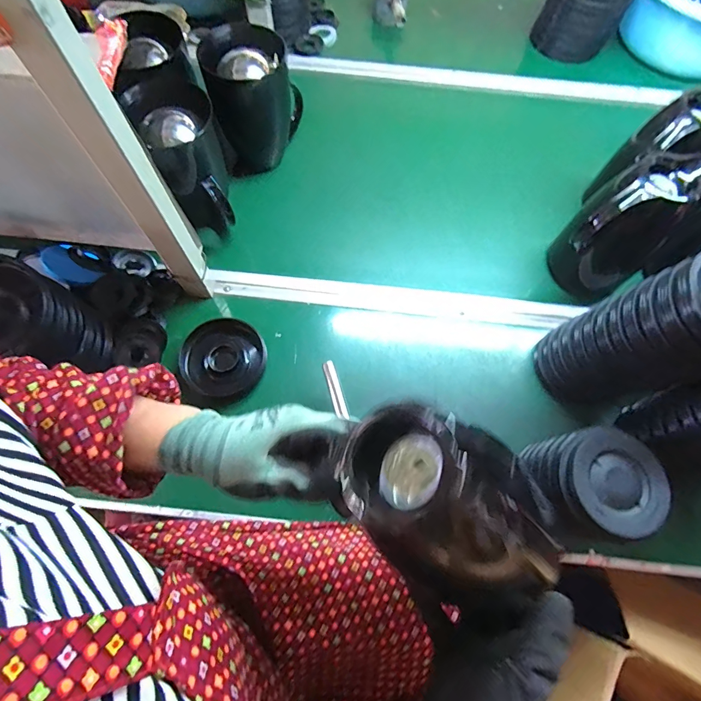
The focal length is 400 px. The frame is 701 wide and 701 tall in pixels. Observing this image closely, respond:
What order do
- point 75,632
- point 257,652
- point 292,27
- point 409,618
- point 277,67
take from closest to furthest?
point 75,632 → point 257,652 → point 409,618 → point 277,67 → point 292,27

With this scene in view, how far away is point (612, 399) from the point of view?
554 mm

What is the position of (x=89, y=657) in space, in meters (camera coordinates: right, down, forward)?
(-0.125, 0.148, 0.189)

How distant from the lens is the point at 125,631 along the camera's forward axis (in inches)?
8.05

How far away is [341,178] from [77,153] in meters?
0.456

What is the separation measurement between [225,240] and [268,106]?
8.78 inches

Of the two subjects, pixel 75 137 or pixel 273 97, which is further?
pixel 273 97

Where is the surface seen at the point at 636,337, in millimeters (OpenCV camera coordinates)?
(338, -15, 470)

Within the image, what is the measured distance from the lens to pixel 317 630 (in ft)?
1.211

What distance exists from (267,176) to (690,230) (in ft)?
2.311

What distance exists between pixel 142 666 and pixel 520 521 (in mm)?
271

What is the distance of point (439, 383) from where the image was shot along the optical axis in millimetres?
590

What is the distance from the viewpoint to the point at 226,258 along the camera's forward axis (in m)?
0.680

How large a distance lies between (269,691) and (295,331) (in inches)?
17.11

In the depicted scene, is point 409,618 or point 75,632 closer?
point 75,632

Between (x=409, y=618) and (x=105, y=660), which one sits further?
(x=409, y=618)

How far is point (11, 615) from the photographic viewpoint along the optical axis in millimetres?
174

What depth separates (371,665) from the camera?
382mm

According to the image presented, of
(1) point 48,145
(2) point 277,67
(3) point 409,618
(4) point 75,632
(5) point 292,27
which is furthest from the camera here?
(5) point 292,27

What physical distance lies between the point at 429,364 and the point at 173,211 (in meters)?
0.410

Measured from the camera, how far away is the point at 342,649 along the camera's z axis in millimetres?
370

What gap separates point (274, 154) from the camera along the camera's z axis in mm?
735

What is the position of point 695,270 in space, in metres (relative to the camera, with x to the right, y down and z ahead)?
(0.354, -0.082, 0.409)
